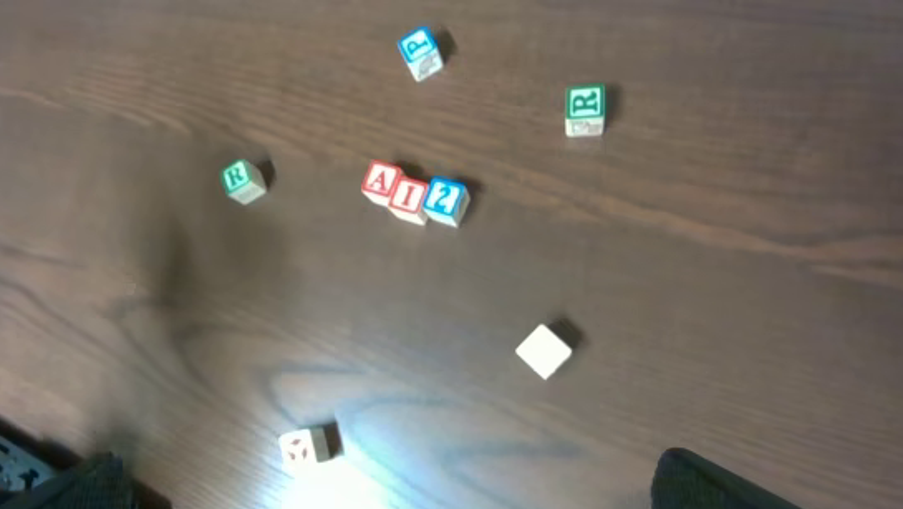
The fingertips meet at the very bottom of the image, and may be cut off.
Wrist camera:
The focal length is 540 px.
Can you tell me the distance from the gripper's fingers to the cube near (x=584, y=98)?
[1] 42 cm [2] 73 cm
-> [1] 42 cm
